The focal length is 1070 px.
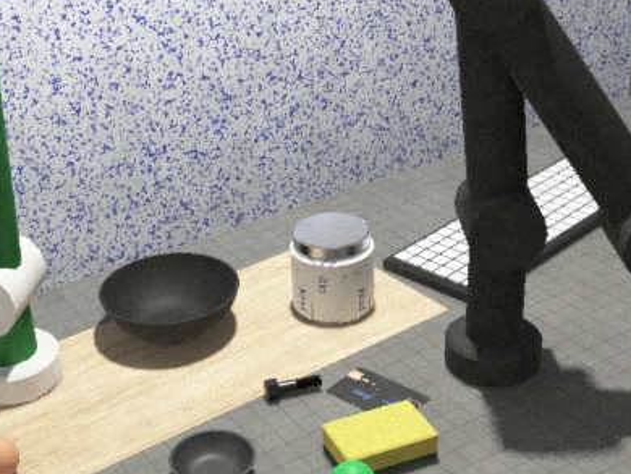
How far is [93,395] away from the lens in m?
1.052

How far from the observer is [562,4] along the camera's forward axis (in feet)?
6.132

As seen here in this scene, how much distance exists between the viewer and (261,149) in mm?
1626

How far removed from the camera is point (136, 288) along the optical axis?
3.890ft

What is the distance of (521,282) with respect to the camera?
1.021 m

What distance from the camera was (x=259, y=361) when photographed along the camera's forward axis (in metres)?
1.096

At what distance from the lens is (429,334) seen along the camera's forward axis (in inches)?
44.60

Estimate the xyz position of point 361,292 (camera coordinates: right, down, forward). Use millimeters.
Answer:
(48, 59, 1144)

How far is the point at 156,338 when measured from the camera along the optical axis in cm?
109.0

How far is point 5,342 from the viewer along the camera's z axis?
102.7cm
